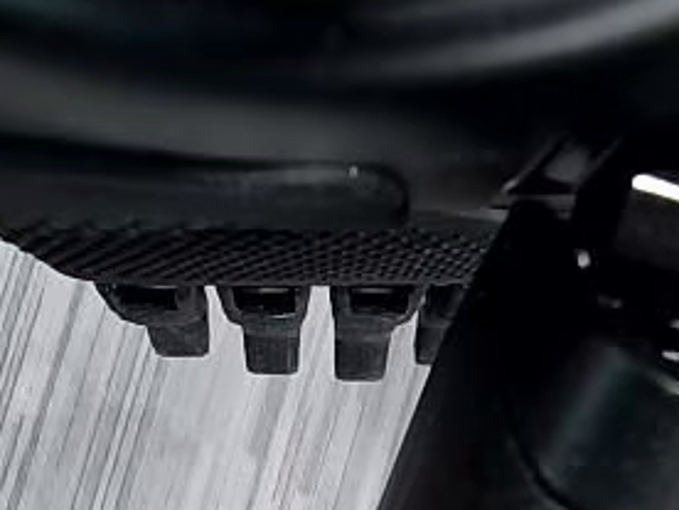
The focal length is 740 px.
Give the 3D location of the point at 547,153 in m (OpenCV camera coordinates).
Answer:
(0.016, -0.007, 0.060)

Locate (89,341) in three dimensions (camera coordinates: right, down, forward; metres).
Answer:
(-0.219, 0.076, 0.651)

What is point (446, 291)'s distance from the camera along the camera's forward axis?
0.134m

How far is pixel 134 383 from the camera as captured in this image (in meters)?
0.681

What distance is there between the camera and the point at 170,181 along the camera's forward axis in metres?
0.063

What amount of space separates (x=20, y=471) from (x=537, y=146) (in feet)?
2.108

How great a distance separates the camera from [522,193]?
65 mm

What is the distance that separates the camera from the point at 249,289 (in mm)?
164

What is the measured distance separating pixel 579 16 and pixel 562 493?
0.105ft

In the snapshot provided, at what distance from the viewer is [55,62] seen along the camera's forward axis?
2.08 inches

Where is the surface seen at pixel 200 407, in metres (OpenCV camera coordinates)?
(-0.139, 0.152, 0.731)

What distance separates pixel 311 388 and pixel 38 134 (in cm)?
79.5

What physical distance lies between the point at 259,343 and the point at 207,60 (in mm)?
142

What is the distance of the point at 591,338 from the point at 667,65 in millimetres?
18

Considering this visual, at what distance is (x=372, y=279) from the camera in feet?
0.354

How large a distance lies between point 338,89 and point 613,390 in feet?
0.093

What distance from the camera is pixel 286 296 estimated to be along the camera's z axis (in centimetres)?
16.7

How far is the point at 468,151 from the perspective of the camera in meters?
0.060
